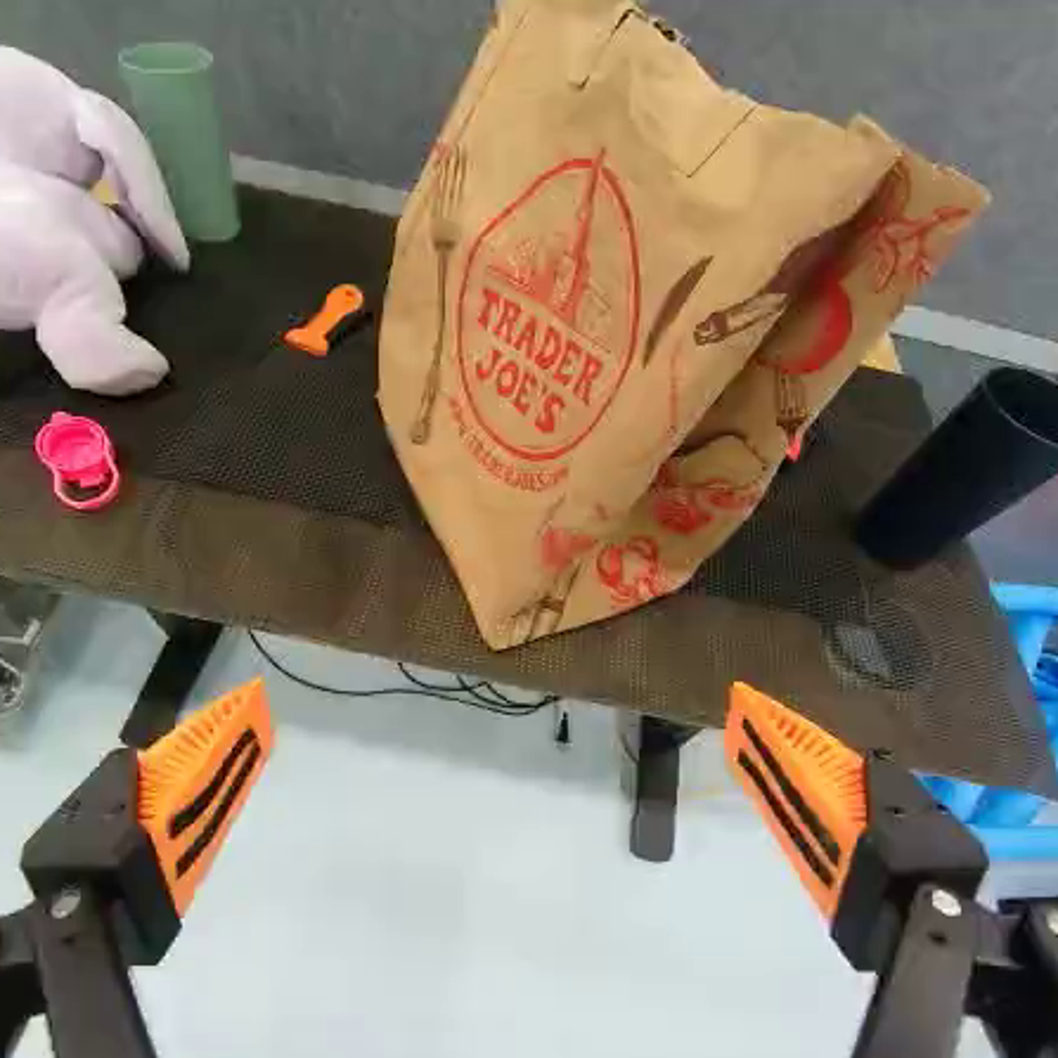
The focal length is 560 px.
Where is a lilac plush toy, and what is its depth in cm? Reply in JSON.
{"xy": [8, 244], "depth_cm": 42.9}
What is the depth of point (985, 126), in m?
0.593
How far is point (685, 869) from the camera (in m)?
0.946
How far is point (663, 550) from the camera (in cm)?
40.6
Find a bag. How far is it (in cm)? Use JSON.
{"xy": [649, 261], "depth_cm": 29.3}
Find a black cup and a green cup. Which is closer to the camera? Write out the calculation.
Black cup: pixel (1016, 429), depth ≈ 38.7 cm
Green cup: pixel (164, 74), depth ≈ 52.3 cm
Compare the depths: 38.7 < 52.3
Closer to the camera: black cup
